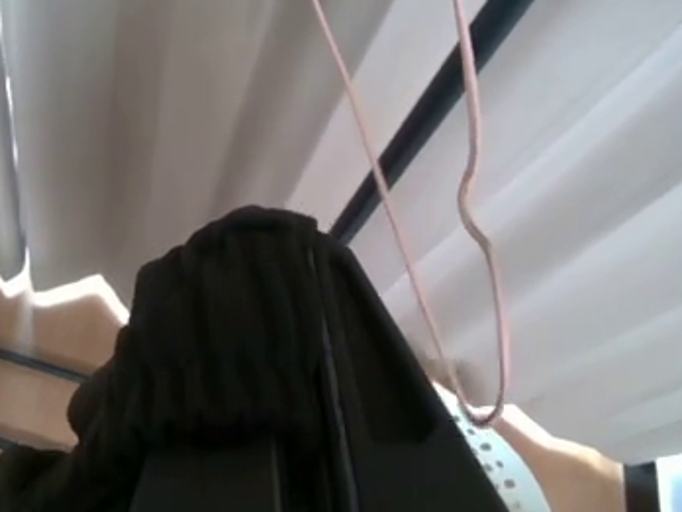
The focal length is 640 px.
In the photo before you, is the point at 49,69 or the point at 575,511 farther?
the point at 575,511

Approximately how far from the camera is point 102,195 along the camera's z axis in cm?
104.9

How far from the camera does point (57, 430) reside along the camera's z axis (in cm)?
116.7

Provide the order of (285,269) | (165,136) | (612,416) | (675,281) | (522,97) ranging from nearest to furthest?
1. (285,269)
2. (522,97)
3. (165,136)
4. (675,281)
5. (612,416)

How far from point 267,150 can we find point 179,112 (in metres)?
0.129

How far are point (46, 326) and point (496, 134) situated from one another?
0.965 m

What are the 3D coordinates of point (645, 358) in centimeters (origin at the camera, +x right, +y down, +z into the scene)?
(50.2, 17.2, 116.5)

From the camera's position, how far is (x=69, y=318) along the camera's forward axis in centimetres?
128.5

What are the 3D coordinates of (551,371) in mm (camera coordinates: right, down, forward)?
(388, 218, 1279)

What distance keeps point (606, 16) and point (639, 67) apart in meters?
0.069

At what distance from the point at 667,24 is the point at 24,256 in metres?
1.096

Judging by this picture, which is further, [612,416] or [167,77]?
[612,416]

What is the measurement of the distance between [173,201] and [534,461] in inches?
41.63

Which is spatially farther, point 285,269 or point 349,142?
point 349,142

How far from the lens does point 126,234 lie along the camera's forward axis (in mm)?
1082

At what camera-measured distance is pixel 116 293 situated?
1.295 metres

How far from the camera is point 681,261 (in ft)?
3.030

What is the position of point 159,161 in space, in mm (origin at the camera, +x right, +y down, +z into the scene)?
(-255, -133, 879)

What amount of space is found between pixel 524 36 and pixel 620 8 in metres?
0.085

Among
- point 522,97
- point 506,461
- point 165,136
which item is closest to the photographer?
point 522,97

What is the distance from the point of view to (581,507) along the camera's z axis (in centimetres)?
154.2

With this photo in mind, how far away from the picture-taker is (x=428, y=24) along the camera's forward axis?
661mm

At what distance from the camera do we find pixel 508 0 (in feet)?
1.102
